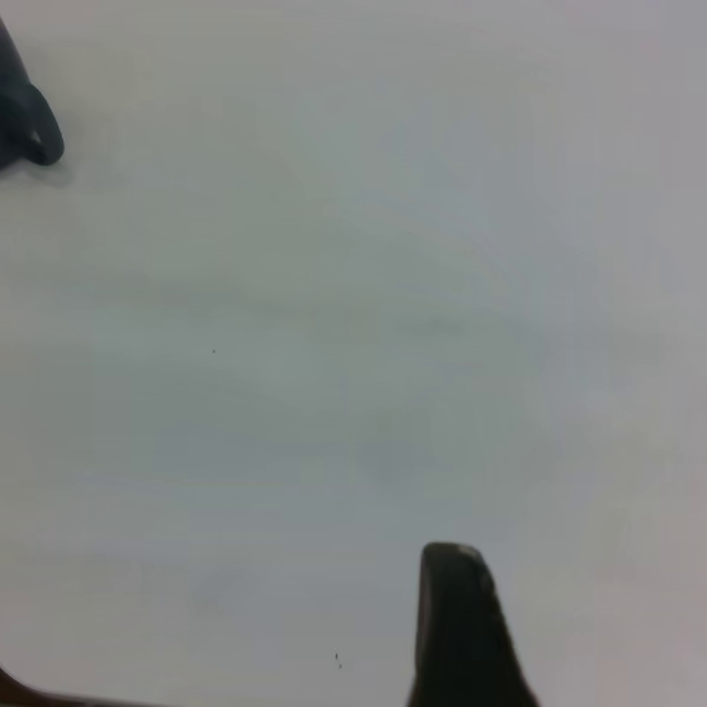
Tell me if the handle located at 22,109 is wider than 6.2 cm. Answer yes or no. no
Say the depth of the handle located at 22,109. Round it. 54 cm
